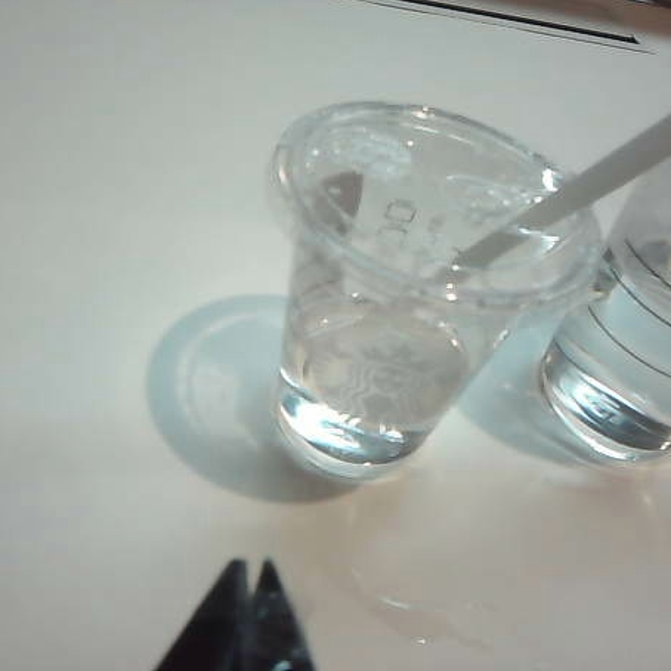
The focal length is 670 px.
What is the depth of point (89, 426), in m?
0.24
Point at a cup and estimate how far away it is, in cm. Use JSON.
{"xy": [408, 256], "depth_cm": 20.5}
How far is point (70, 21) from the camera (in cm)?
45.1
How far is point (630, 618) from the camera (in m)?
0.23
